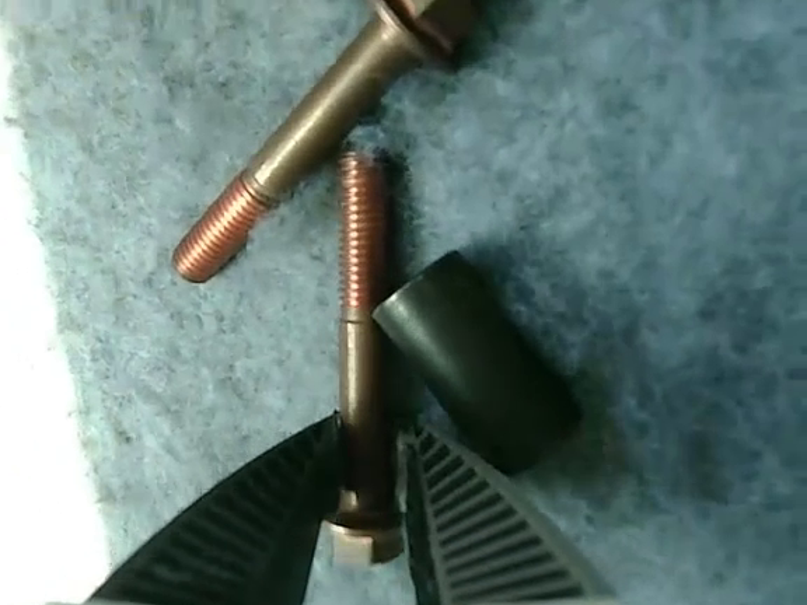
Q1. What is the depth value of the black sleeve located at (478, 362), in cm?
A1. 10.1

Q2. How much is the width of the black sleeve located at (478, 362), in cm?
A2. 1.8

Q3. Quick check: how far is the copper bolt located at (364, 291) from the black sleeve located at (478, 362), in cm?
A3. 2.6

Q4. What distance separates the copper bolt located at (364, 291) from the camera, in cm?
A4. 11.4

